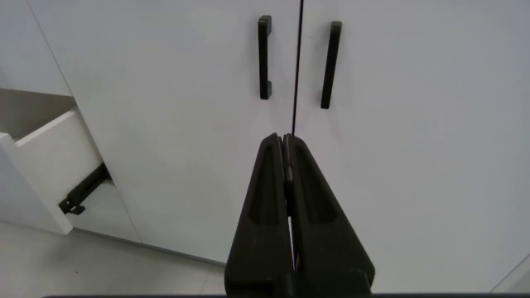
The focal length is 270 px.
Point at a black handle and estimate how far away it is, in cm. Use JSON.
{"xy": [335, 24], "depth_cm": 28.4}
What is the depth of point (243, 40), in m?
0.336
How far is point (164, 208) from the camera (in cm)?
60.4
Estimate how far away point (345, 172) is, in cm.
41.9
